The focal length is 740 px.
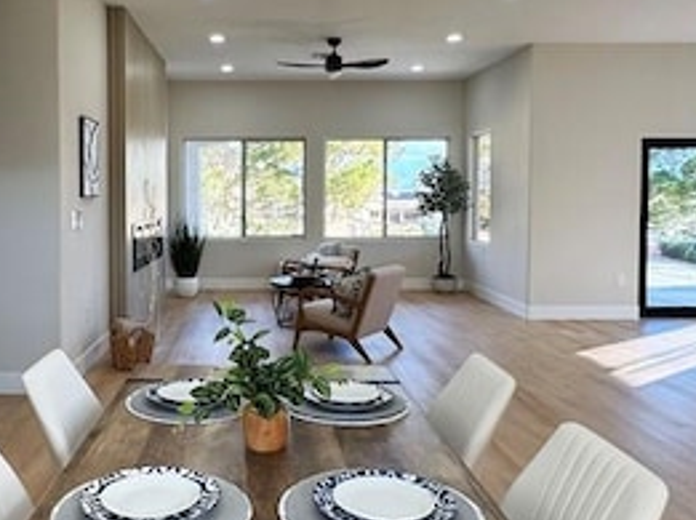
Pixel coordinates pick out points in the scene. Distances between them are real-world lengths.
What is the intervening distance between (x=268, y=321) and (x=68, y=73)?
404 cm

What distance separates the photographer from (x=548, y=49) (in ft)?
26.4

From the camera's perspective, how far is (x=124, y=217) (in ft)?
19.8

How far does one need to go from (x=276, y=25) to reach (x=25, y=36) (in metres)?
2.89

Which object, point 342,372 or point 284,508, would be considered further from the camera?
point 342,372

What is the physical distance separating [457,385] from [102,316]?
412 centimetres

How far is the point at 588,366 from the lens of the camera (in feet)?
20.4

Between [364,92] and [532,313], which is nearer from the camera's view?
[532,313]

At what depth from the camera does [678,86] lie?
8293 mm

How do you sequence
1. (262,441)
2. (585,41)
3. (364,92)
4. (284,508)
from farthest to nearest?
(364,92) > (585,41) > (262,441) > (284,508)

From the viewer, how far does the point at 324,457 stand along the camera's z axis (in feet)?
5.84

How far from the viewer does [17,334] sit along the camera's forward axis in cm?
456

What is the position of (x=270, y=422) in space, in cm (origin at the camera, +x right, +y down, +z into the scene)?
(-20, 38, 176)

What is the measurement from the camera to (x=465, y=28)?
7259 mm

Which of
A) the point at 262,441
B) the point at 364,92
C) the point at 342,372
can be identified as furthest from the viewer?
the point at 364,92

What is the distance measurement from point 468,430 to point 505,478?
5.35 feet

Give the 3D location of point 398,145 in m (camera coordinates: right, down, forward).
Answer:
(0.64, -1.63, 10.48)

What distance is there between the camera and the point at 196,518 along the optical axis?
53.6 inches

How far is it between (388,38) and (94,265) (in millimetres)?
3897

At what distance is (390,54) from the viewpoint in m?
8.46

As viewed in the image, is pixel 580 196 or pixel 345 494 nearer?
pixel 345 494

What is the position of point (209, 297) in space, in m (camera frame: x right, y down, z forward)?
(-1.91, 0.49, 9.72)

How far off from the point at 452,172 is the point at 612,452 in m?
8.72
